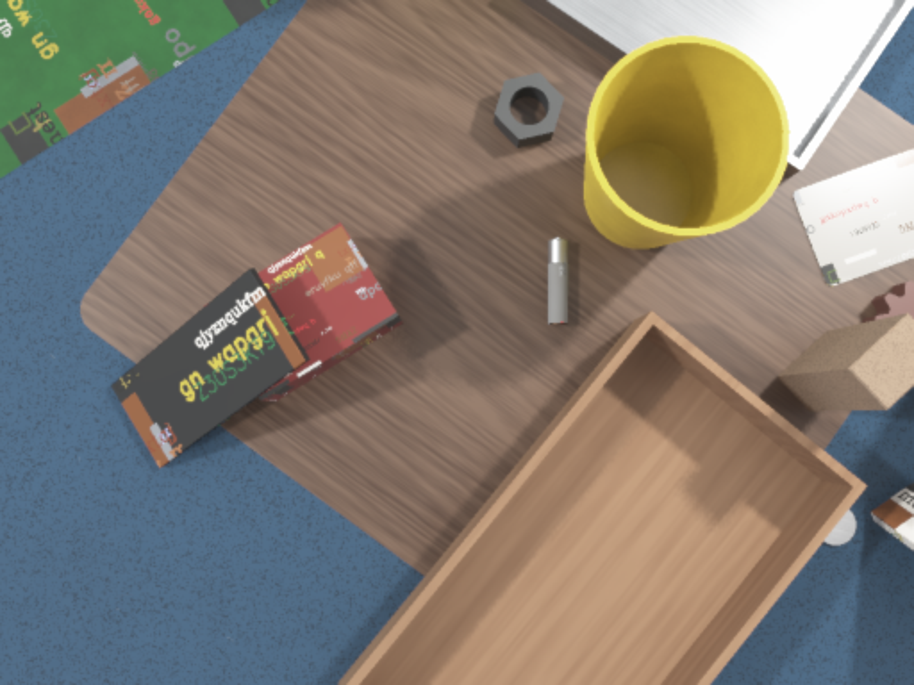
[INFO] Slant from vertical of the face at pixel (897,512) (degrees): 27
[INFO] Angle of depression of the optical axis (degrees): 86
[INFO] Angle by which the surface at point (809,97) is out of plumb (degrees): 90
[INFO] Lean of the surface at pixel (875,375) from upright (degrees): 90
